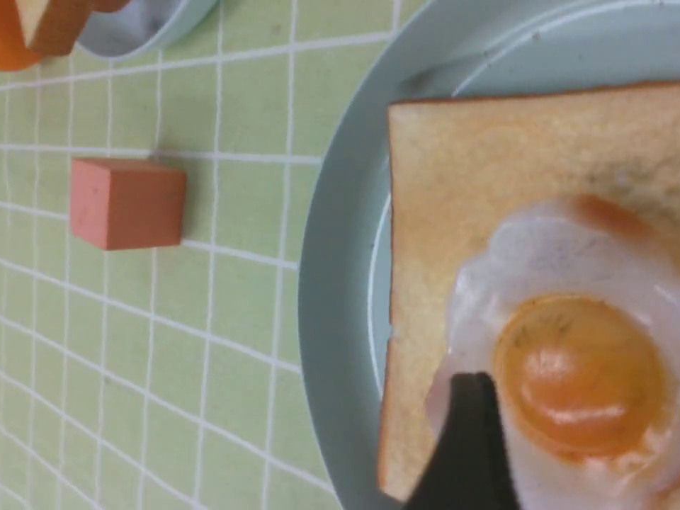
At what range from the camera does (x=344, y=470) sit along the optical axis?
21.2cm

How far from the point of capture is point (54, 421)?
414 mm

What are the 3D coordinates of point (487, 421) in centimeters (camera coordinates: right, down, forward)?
(2.3, 2.6, 9.7)

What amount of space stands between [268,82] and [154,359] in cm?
15.4

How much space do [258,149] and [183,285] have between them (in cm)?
8.3

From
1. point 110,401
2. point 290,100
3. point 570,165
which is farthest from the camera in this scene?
point 110,401

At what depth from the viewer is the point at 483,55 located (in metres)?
0.179

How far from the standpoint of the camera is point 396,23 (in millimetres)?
207

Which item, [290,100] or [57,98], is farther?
[57,98]

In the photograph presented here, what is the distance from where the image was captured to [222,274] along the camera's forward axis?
28.2 cm

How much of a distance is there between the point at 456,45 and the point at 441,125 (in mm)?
25

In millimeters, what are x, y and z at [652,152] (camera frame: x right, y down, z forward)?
(71, -23, 142)

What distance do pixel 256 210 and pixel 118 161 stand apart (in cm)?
8.1

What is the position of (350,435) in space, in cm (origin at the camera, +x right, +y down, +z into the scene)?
(0.4, 6.1, 21.6)

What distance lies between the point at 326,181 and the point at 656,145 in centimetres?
10.3

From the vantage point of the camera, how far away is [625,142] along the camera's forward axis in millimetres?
146

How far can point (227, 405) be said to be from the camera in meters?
0.284

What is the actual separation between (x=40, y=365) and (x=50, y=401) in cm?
2.6

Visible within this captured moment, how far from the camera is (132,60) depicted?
0.327 m

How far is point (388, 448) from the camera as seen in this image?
195 mm

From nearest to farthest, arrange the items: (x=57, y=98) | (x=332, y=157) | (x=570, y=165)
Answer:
(x=570, y=165)
(x=332, y=157)
(x=57, y=98)

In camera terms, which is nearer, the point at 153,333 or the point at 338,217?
the point at 338,217
